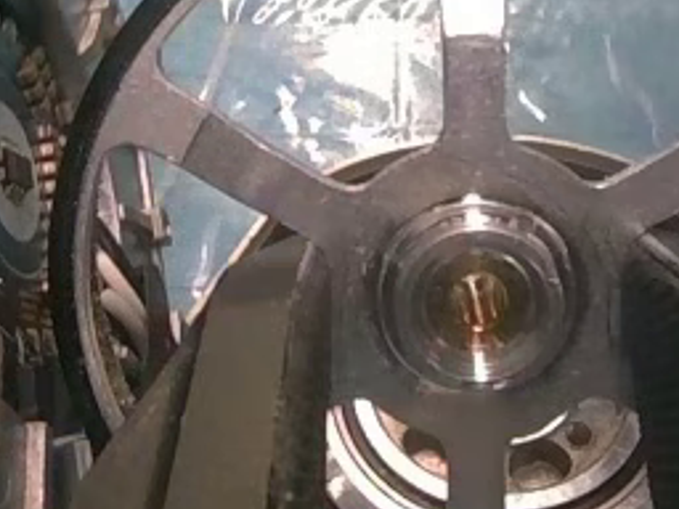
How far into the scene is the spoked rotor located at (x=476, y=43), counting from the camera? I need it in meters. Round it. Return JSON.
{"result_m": 0.10}
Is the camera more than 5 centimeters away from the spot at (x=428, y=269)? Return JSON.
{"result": true}
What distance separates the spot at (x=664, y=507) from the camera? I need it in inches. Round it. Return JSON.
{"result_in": 3}
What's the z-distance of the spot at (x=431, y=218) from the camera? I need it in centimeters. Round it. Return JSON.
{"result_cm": 9}
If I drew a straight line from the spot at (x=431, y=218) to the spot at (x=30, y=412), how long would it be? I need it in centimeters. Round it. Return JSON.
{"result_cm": 4}
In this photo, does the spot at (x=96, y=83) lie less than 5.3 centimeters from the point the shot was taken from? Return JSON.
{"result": false}
